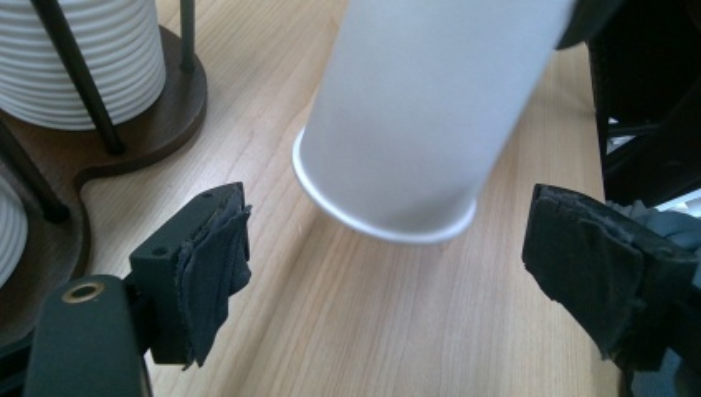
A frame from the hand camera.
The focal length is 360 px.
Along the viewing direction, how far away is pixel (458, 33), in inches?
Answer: I'd estimate 3.3in.
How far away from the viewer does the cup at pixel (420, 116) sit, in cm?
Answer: About 9.7cm.
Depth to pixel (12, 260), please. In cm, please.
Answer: Approximately 13.0cm.
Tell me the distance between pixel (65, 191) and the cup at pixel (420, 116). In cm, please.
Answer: Looks like 15.2cm.
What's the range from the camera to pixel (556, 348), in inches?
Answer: That's 8.0in.
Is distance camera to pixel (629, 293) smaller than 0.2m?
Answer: yes
